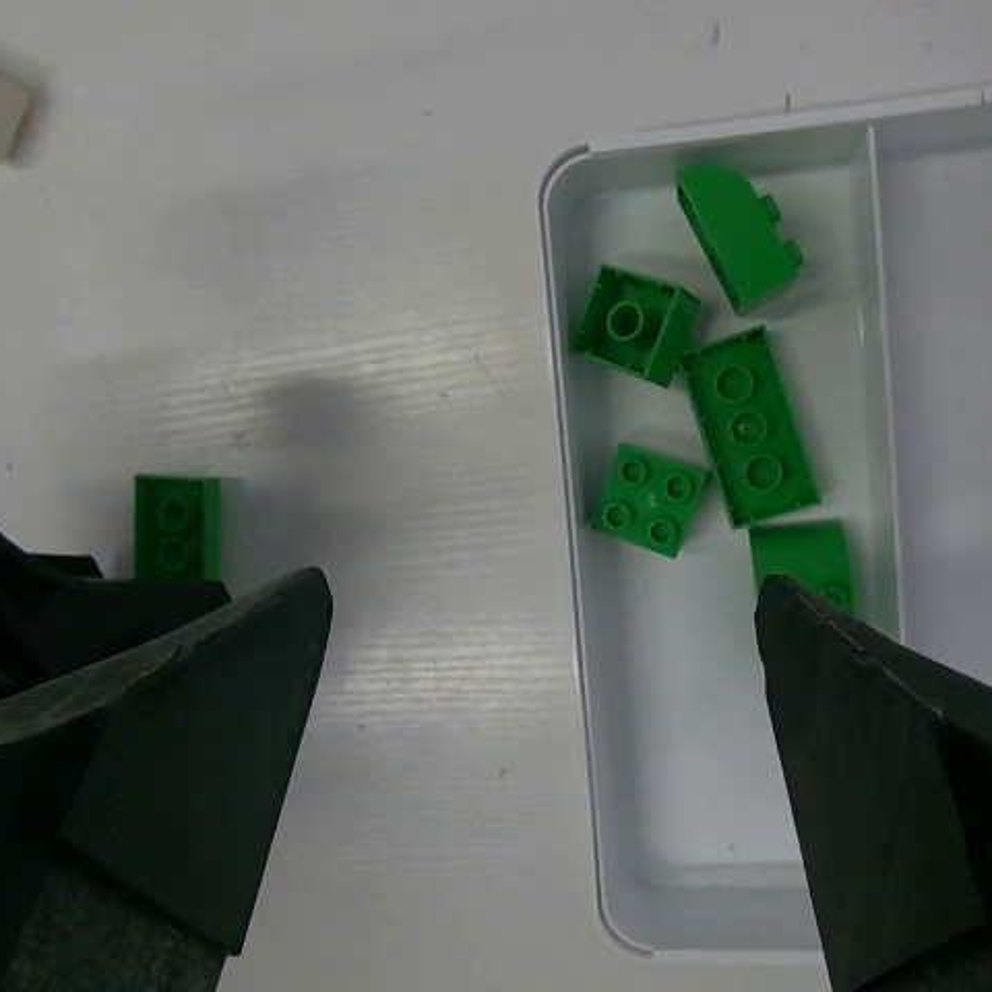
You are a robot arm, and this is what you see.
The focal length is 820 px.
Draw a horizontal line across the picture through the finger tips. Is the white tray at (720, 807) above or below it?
In the picture, the white tray at (720, 807) is below the finger tips.
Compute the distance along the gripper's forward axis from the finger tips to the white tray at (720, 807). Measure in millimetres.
About 22 mm, forward only.
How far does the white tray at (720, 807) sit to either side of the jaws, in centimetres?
Best guess: 6.2 cm to the right.
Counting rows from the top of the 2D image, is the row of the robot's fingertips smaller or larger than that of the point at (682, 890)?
The row number is smaller for the robot's fingertips.
